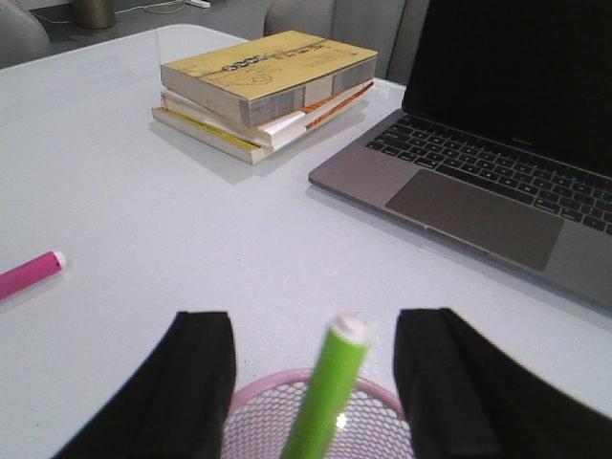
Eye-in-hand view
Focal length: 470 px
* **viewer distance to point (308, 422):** 10.9 centimeters
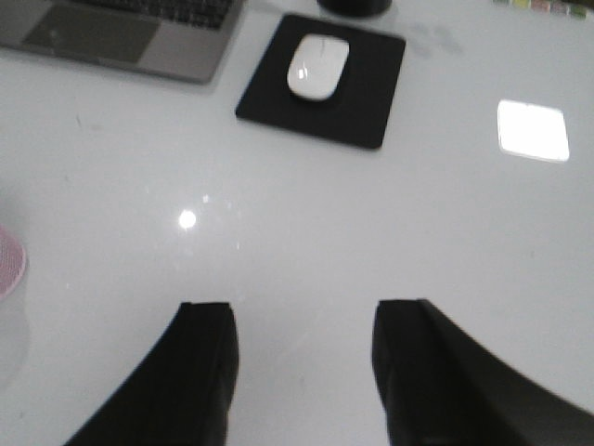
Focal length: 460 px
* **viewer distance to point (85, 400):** 33.4 centimeters
